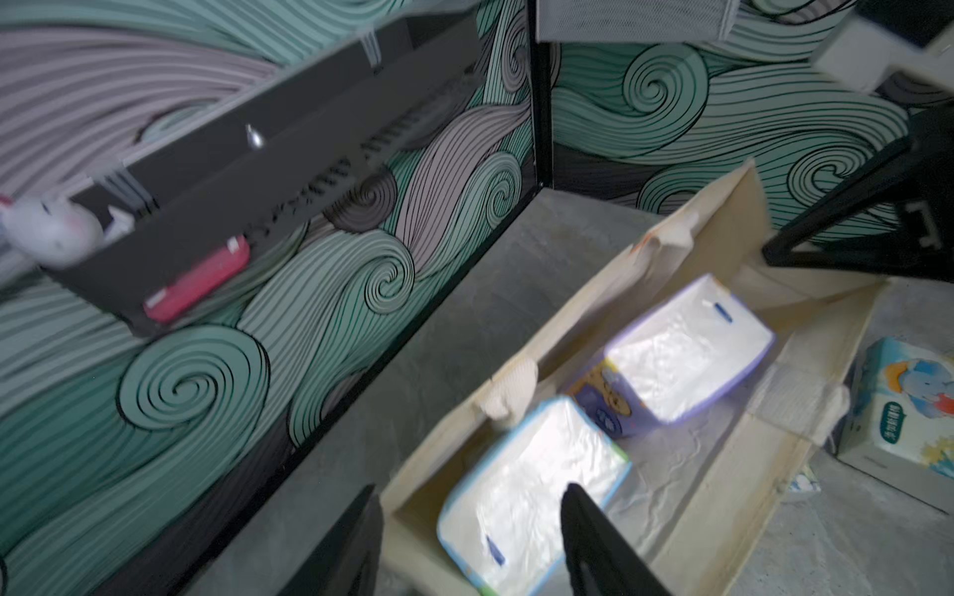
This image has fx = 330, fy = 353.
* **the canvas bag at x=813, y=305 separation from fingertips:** 26.3 cm
